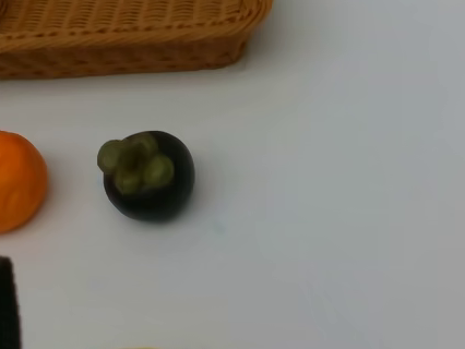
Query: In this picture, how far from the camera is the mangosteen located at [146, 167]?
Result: 0.424 m.
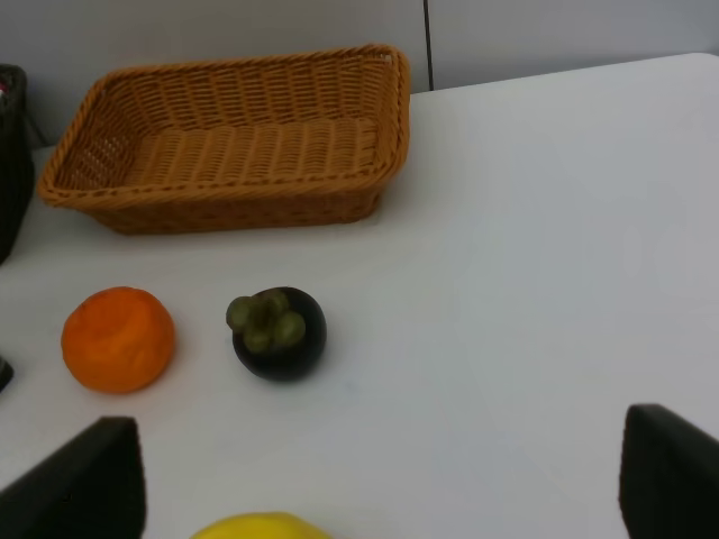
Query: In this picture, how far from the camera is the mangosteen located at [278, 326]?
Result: 0.422 m.
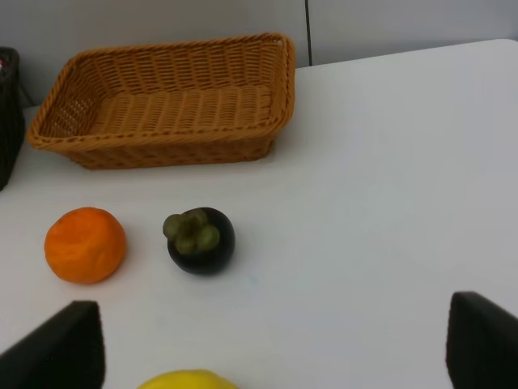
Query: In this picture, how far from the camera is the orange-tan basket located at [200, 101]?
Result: 0.659 m.
